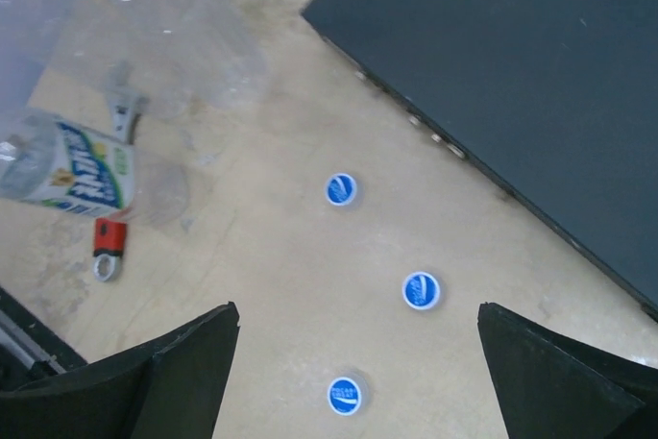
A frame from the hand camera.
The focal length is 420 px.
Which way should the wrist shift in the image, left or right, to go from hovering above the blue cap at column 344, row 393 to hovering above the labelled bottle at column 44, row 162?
Left
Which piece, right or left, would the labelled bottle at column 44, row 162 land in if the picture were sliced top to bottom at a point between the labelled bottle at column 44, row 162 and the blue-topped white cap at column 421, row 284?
Left
